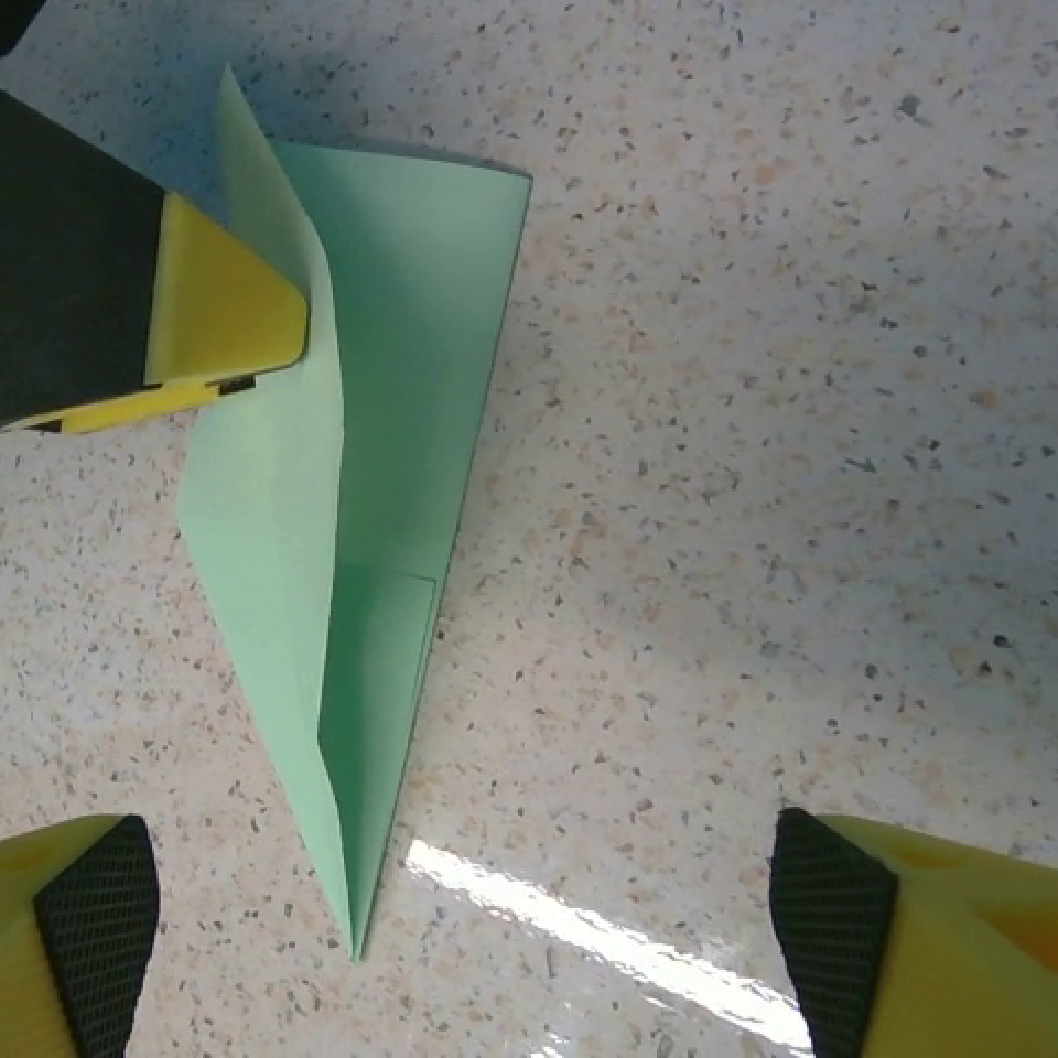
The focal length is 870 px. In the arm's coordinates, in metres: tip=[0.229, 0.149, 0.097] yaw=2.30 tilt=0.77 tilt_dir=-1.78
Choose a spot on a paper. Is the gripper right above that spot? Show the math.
Paper: at (325, 479)
Where the gripper would land: (694, 765)
Gap right in the image: about -0.084 m
Gap up in the image: about 0.064 m
Image right, in the arm's axes = (cos(yaw), sin(yaw)) = (cos(2.30), sin(2.30)) = (-0.666, 0.746)
Image up, in the arm's axes = (-sin(yaw), cos(yaw)) = (-0.746, -0.666)
Move = gap right * image right + gap up * image up = -0.084 * (-0.666, 0.746) + 0.064 * (-0.746, -0.666) = (0.008, -0.105) m
Target = tip + move = (0.229, 0.149) + (0.008, -0.105) = (0.237, 0.044) m
Distance to move = sqrt(0.008^2 + (-0.105)^2) = 0.105 m
Lined up (within 0.02 m)? 0.105 >= 0.02, so no
